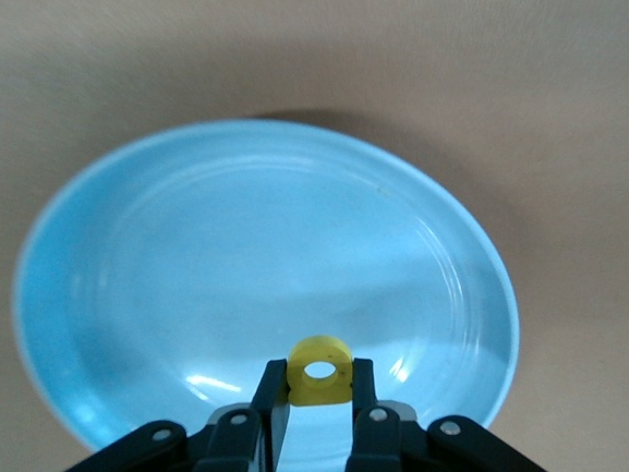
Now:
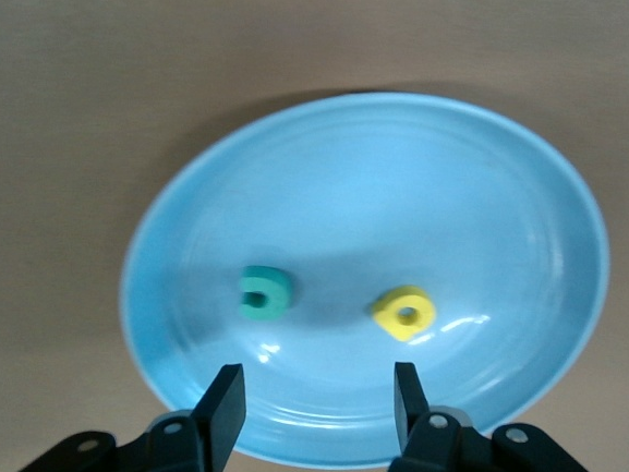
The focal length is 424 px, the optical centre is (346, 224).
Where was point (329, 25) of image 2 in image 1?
[200, 59]
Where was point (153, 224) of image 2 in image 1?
[41, 253]
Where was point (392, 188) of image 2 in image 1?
[288, 218]
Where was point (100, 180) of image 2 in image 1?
[4, 211]
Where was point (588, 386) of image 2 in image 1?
[546, 436]
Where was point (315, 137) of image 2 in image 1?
[201, 168]
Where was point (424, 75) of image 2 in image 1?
[303, 104]
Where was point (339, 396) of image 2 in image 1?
hidden
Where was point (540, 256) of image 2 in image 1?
[456, 291]
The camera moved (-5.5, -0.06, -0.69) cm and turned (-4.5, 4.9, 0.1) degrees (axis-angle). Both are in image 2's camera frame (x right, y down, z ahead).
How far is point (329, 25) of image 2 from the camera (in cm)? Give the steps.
Match in image 1: (200, 59)
Lens distortion: small
Corrected for the turn = (200, 59) rotated by (4.5, -4.9, -0.1) degrees = (152, 13)
Shift in x = 152 − 329 = -177 px
Pixels from centre = 152 − 346 = -194 px
Depth = (focal length × move right − pixels from centre × move ahead) ÷ shift = (424 × (-5.5) − (-194) × (-0.69)) ÷ (-177) = (-2332 − 133.86) ÷ (-177) = -2465.86 ÷ (-177) = 13.9 cm
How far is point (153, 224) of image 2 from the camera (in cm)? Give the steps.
Match in image 1: (41, 253)
Lens distortion: small
Corrected for the turn = (41, 253) rotated by (4.5, -4.9, -0.1) degrees = (-17, 221)
Shift in x = -17 − 153 = -170 px
Pixels from centre = -17 − 346 = -363 px
Depth = (focal length × move right − pixels from centre × move ahead) ÷ shift = (424 × (-5.5) − (-363) × (-0.69)) ÷ (-170) = (-2332 − 250.47) ÷ (-170) = -2582.47 ÷ (-170) = 15.2 cm
